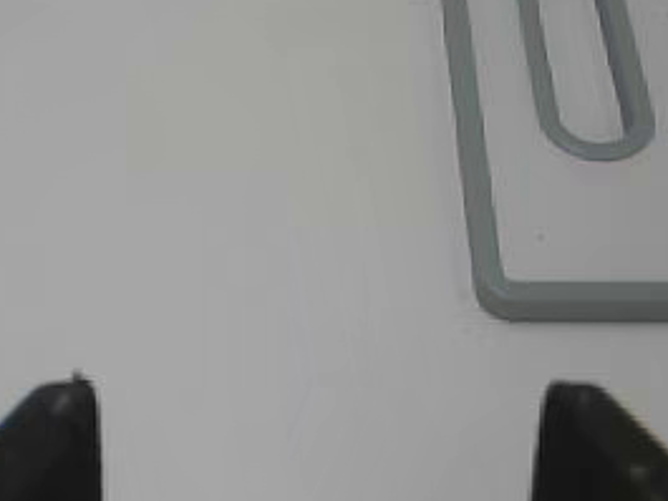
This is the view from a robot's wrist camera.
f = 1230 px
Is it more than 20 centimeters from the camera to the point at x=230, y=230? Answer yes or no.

Yes.

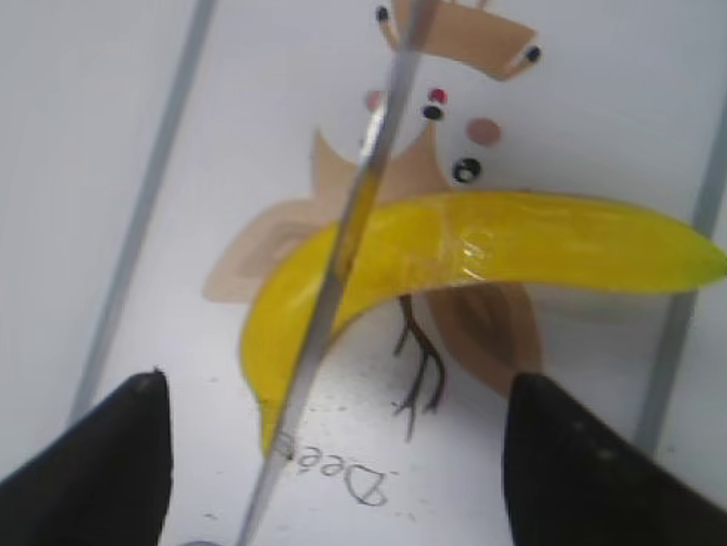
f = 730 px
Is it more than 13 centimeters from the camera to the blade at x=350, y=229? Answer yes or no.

Yes.

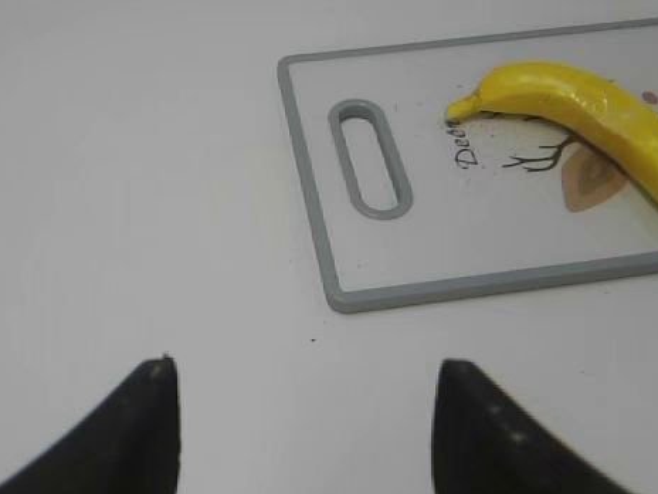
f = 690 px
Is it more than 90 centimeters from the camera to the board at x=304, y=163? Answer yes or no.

No.

